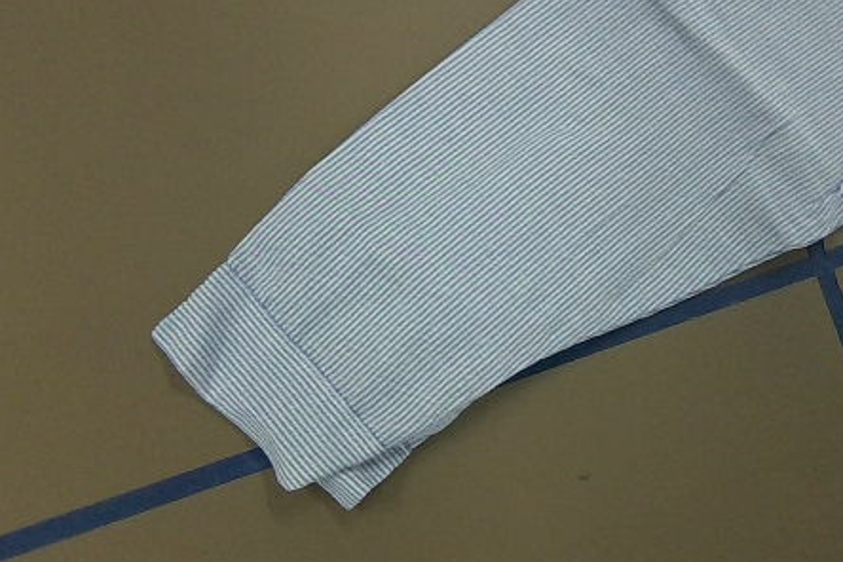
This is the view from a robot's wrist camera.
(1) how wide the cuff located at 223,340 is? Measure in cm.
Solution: 4.1cm.
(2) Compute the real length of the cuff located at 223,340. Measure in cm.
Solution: 9.8cm.
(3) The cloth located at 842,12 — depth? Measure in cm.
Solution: 44.7cm.
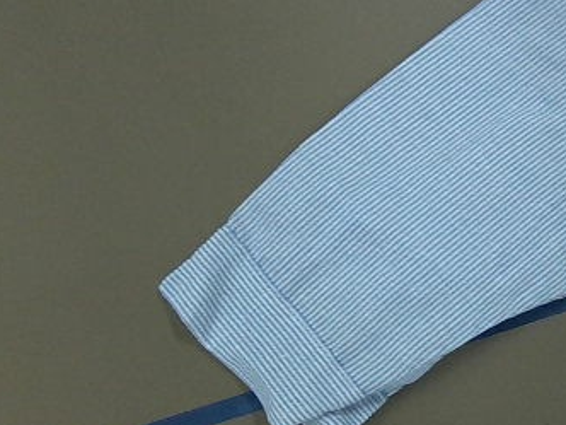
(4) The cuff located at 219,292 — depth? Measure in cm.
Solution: 37.8cm.
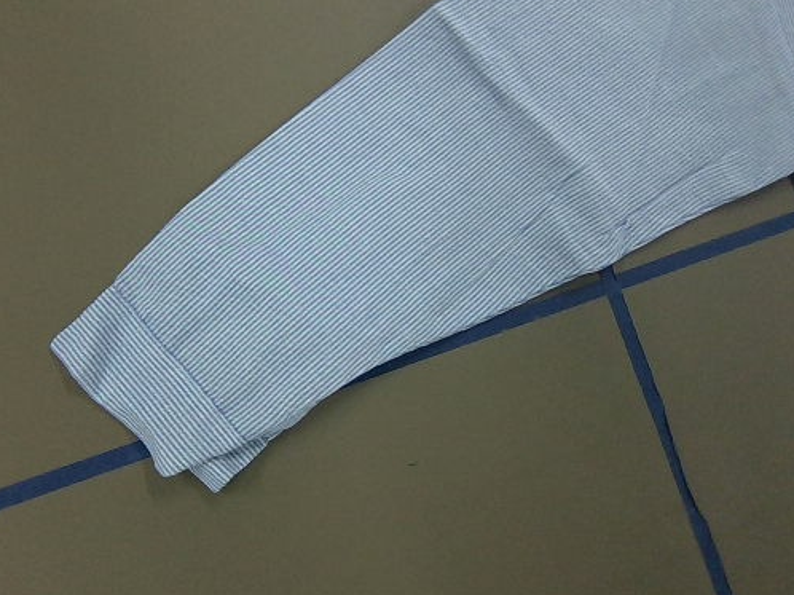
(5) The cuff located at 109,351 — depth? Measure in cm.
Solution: 38.0cm.
